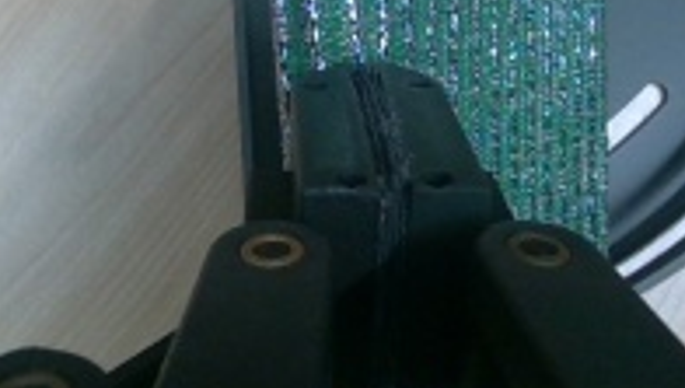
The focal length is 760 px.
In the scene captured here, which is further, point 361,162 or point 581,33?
point 581,33

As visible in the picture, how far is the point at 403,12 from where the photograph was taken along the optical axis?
0.461ft

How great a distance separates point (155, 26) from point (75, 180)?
5.3 cm

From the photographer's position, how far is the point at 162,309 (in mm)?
231

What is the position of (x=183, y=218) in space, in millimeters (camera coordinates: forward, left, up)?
(231, 49, -7)

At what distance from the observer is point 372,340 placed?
0.087 metres

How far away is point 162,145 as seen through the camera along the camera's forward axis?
23.0 cm

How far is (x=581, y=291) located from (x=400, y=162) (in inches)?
1.03

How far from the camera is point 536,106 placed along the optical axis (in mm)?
170

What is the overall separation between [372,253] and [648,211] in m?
0.182

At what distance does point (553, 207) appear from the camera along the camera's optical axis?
0.175m

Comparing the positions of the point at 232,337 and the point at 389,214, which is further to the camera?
the point at 389,214

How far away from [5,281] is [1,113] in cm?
5.1

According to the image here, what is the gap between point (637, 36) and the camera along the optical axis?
0.796 ft

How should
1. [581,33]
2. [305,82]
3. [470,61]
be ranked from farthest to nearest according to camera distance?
[581,33] → [470,61] → [305,82]

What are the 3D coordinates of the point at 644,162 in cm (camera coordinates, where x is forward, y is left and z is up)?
(24.3, -9.4, 1.0)

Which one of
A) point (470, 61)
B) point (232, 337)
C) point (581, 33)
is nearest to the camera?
point (232, 337)

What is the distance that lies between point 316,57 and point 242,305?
6.5cm

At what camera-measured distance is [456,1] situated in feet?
0.500

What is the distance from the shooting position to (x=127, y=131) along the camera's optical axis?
0.229 metres

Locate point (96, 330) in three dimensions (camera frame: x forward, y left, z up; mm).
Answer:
(229, 74, -41)

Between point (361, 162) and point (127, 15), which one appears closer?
point (361, 162)

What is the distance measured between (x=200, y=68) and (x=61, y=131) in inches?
1.85
